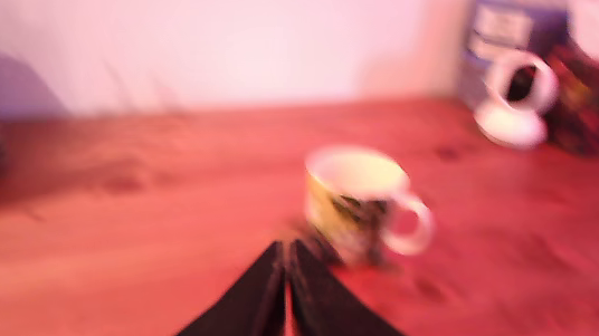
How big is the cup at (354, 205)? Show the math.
Actual size ≈ 10.0 cm
Edges: (305, 205), (425, 205)
Apparent size = 425 - 305 = 120 px
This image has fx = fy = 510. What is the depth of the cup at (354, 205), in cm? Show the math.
Depth = focal length * actual size / apparent size = 510 * 10.0 / 120 = 42.5 cm
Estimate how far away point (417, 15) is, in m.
0.81
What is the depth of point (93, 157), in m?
0.61
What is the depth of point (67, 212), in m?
0.50
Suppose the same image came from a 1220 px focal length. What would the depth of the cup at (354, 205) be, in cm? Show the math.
Depth = focal length * actual size / apparent size = 1220 * 10.0 / 120 = 101.7 cm
